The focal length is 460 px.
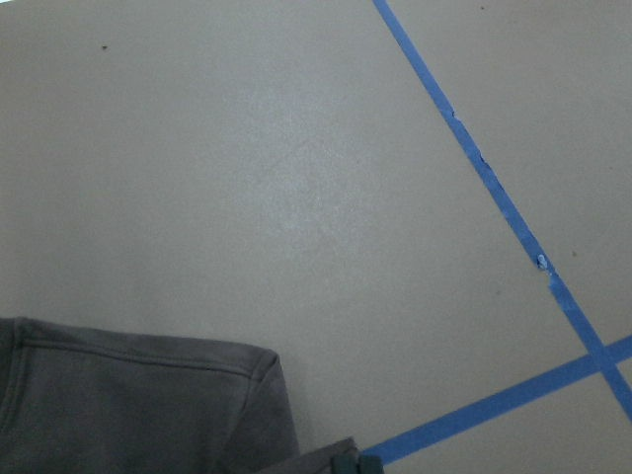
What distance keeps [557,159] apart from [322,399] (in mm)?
218

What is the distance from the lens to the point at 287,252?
10.67 inches

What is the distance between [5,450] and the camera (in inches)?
8.68

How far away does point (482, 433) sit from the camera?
0.23m

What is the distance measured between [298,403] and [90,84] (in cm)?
26.4

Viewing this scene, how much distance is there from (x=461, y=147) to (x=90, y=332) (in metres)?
0.25

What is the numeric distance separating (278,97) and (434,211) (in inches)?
5.36

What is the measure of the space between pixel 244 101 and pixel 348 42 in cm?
9.5

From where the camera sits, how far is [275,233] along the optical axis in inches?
10.87

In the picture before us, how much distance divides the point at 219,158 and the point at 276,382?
148 millimetres

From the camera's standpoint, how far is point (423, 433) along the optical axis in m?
0.23

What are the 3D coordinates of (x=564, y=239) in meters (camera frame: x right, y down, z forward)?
(0.150, 0.002, 0.277)

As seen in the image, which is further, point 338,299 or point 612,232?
point 612,232

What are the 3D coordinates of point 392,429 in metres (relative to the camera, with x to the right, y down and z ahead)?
(0.038, 0.097, 0.229)

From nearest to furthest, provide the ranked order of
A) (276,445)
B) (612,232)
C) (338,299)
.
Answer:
(276,445), (338,299), (612,232)

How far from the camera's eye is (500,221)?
282mm

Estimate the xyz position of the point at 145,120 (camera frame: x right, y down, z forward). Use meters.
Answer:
(-0.117, -0.078, 0.312)

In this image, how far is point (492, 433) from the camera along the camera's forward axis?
0.750 feet

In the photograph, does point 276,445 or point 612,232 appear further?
point 612,232

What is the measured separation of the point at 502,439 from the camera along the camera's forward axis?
0.23m

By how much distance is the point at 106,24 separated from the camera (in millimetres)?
354

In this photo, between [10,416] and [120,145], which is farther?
[120,145]

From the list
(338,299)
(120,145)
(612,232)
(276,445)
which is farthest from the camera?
(120,145)
